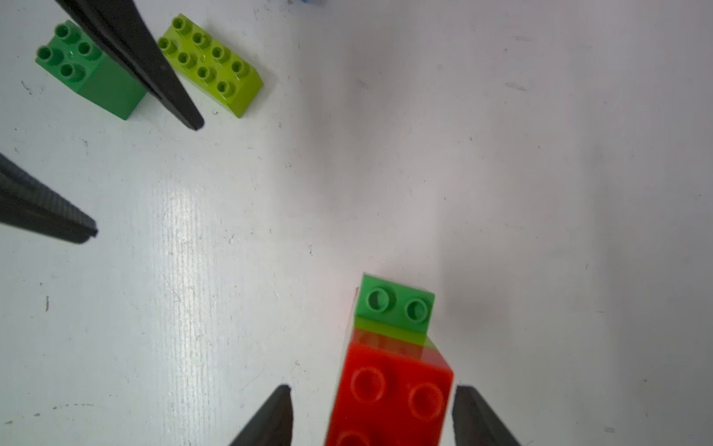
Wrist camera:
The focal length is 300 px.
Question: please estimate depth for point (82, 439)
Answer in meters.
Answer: About 0.212 m from the camera.

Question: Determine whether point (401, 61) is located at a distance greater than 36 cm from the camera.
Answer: no

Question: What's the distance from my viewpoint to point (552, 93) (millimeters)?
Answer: The camera is 234 mm from point (552, 93).

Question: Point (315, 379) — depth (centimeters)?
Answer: Approximately 21.5 cm.

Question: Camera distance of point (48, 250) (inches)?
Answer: 8.8 in, roughly.

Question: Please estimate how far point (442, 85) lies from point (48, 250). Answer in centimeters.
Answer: Close to 31.2 cm.

